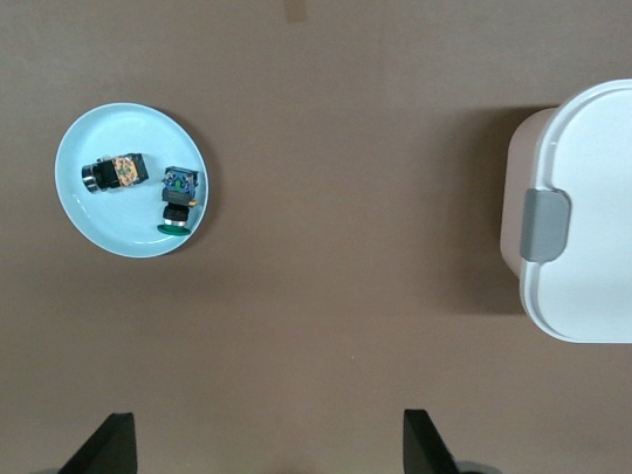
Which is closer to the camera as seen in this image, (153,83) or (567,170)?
(567,170)

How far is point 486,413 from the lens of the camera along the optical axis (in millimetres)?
625

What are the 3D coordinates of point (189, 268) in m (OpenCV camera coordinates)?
(-0.163, 0.041, 0.575)

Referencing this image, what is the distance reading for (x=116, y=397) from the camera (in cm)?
62.9

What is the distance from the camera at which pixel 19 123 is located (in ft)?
1.74

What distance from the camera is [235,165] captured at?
540 millimetres

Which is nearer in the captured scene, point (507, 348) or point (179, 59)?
point (179, 59)

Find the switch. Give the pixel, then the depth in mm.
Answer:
(116, 174), 515 mm

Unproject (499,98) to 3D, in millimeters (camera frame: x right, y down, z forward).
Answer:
(205, -154, 516)

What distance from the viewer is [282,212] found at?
55.4cm

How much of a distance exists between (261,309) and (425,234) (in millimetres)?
228

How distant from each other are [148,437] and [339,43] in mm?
592

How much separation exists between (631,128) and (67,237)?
0.61 meters

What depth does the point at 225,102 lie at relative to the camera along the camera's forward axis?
521mm

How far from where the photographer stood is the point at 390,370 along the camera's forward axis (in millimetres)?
609

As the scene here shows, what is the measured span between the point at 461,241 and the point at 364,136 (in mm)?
175

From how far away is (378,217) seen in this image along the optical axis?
554mm

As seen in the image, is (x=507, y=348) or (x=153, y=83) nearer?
(x=153, y=83)
